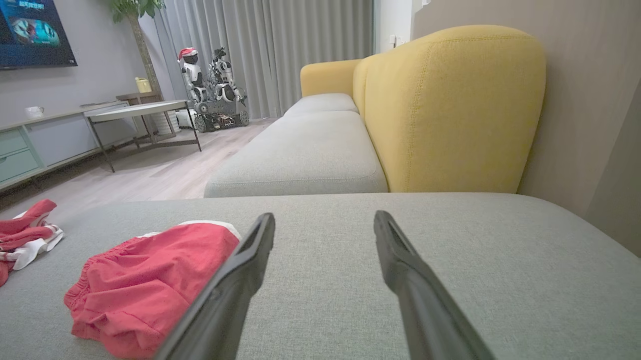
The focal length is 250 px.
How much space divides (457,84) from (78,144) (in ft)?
9.253

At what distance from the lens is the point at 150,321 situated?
0.733ft

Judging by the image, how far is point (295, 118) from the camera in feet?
4.575

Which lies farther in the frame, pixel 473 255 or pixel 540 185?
pixel 540 185

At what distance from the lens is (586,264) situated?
0.295 metres

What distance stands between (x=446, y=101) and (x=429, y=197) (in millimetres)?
224

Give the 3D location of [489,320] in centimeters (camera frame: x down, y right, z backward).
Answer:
(12.0, 16.8, -24.0)

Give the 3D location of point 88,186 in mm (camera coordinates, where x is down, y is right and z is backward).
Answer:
(-104, -1719, -1772)

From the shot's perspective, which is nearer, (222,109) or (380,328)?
(380,328)

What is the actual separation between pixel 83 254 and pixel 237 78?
381.7 centimetres

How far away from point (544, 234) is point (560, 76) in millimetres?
383

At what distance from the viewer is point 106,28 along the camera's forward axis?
2574mm

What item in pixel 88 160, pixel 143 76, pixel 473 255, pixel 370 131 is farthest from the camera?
pixel 143 76

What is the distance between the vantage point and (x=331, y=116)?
141.3 cm

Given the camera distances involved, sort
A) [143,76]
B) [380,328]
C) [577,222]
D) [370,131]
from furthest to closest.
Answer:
[143,76]
[370,131]
[577,222]
[380,328]

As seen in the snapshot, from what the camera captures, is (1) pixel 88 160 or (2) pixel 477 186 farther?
(1) pixel 88 160

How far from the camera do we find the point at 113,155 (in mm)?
2547

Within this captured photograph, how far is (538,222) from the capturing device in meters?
0.382

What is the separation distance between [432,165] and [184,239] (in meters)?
0.549

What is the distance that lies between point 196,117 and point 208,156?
54.75 inches

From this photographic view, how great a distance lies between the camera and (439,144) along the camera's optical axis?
574mm

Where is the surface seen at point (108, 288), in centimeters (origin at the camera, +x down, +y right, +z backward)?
(9.2, -22.1, -24.9)

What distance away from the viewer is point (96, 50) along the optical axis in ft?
8.129
